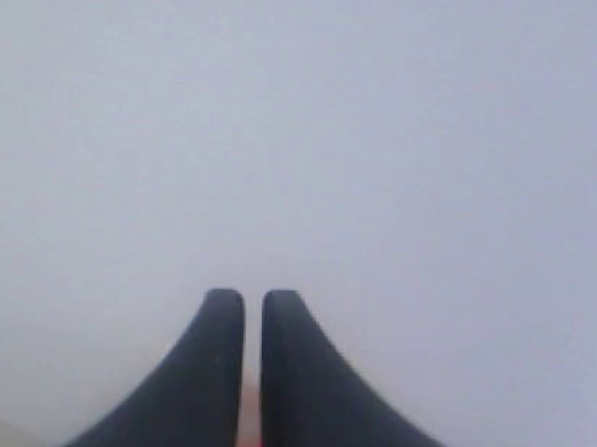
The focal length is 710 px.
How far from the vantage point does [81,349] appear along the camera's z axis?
53.7cm

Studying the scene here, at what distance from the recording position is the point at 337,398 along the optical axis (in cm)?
8.1

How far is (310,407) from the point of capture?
79 mm

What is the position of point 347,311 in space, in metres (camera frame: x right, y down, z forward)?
(0.034, 0.060, 0.497)

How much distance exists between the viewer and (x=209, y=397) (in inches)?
3.16

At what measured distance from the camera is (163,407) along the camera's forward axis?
0.079m

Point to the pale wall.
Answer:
[266, 78]

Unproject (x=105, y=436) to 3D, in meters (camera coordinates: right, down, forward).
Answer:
(-0.020, 0.022, 0.073)

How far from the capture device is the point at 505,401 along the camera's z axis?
50.1cm

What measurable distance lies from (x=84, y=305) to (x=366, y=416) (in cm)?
47.9

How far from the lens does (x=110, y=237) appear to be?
0.507m

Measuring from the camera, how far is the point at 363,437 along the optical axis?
72 mm
